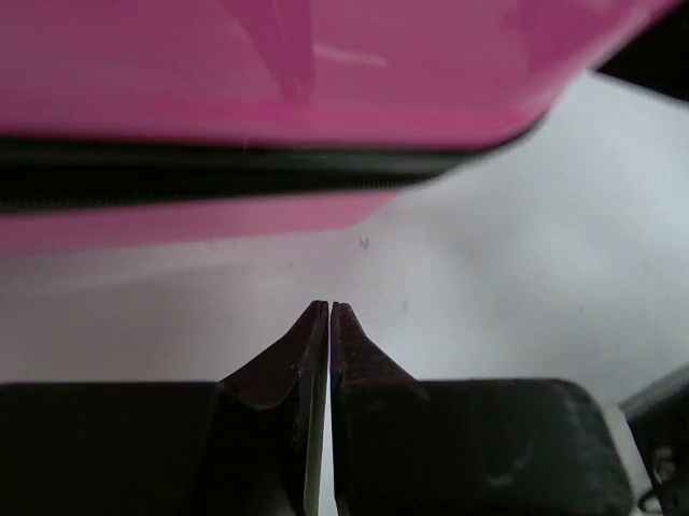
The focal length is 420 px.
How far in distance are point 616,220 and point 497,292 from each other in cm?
15.1

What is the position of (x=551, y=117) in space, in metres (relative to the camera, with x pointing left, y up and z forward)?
(-0.173, 0.124, 0.355)

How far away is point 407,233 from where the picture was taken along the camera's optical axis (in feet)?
0.899

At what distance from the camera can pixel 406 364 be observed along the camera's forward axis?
0.251 metres

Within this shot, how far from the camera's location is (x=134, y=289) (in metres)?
0.208

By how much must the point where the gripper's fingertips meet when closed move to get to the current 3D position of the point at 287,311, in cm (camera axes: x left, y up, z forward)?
(2.7, -1.0, 8.4)

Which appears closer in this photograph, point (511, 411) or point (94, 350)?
point (511, 411)

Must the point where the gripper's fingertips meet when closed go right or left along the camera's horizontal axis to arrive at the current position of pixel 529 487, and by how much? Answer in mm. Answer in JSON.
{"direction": "right", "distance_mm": 19}

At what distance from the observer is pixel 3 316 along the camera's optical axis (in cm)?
18.6

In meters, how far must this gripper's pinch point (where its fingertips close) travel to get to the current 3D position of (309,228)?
0.104

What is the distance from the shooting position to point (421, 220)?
0.280 m

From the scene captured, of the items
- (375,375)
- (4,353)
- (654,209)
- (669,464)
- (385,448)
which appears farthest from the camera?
(654,209)

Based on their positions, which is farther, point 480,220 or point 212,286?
point 480,220

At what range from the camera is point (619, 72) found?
17.9 centimetres

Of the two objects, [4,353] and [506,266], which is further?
[506,266]

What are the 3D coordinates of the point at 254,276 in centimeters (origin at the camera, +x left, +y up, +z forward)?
(5.1, -0.7, 23.1)

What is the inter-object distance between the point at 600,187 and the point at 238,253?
0.308 m

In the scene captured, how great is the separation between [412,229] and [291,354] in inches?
7.68

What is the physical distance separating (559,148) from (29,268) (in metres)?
0.373

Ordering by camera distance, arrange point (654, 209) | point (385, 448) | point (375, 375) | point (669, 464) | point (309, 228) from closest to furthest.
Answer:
point (385, 448) → point (375, 375) → point (309, 228) → point (669, 464) → point (654, 209)

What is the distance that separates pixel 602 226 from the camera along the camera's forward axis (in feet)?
1.133

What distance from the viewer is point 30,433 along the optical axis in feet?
0.104

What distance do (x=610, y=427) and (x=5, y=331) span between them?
366mm

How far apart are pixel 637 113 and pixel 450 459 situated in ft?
1.611

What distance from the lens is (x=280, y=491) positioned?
60 millimetres

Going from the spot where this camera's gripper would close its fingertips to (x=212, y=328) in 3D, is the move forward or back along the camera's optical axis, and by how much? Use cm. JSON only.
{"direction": "forward", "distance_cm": 6.8}

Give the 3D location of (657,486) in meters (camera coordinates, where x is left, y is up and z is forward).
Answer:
(-0.218, -0.157, 0.294)
